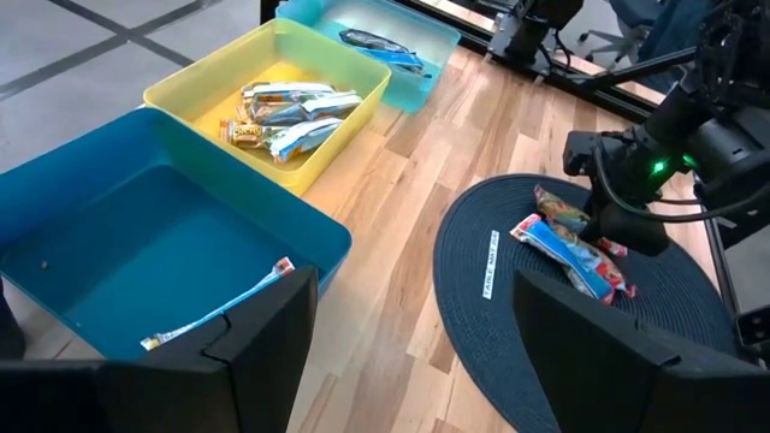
Suppose a fan blew on the half-hidden Chewy bar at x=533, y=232 from the side that faces away from the centre of the picture. Which way would it get pushed, left or right?
left
Suppose the half-hidden Chewy bar was the goal and the gripper had been traveling to the right as the camera sees it. Has it stopped short or overshot?
stopped short
